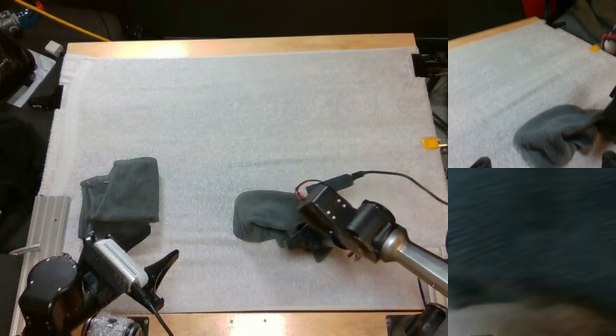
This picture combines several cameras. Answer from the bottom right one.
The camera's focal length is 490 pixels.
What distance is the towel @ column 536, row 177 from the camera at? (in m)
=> 0.153
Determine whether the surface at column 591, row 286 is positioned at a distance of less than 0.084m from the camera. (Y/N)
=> N.
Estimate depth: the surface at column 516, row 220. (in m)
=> 0.152
